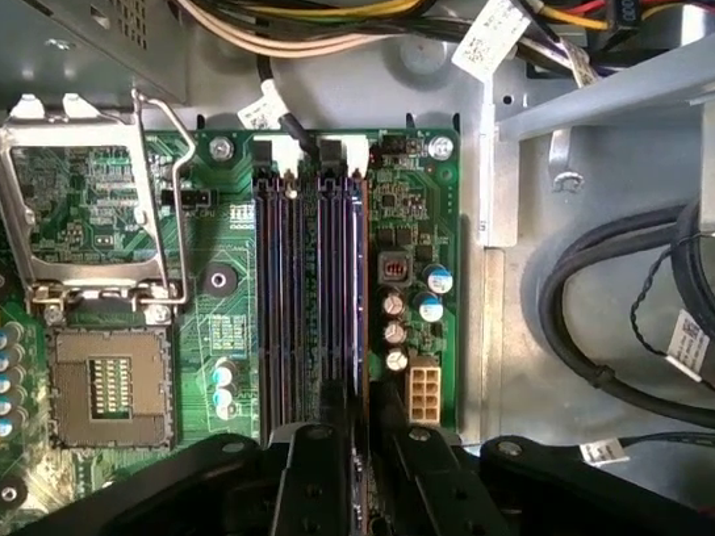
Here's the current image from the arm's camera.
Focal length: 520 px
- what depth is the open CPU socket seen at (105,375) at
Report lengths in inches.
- 6.9 in
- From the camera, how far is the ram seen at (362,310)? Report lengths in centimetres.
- 15.7 cm
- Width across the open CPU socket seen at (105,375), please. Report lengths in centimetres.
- 4.0 cm
